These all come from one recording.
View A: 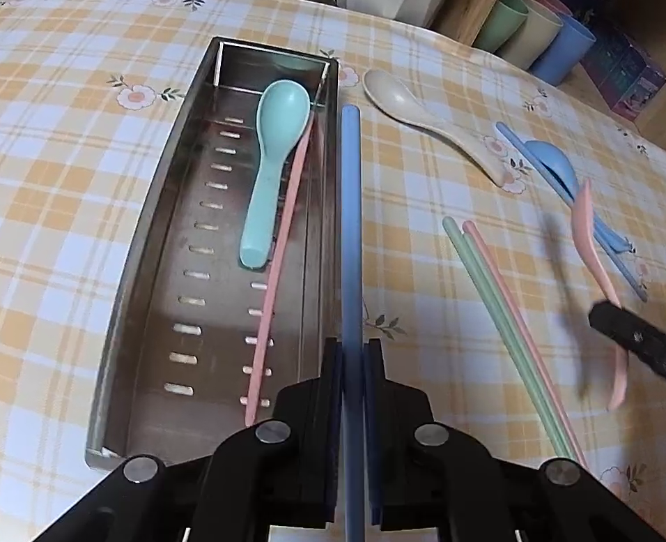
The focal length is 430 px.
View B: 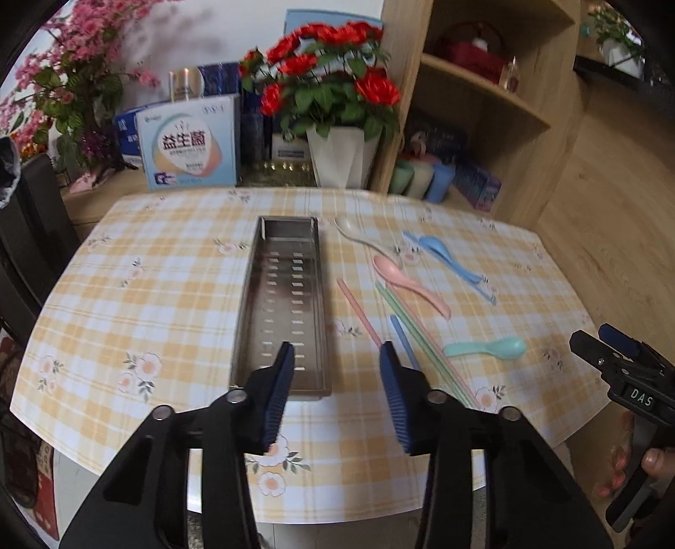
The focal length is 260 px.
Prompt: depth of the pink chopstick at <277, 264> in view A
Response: 239 mm

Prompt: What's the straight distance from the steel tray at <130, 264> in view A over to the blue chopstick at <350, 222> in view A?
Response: 101 mm

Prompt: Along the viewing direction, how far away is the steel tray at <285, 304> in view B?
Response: 339 mm

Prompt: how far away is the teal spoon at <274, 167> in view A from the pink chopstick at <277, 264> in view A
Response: 61 mm

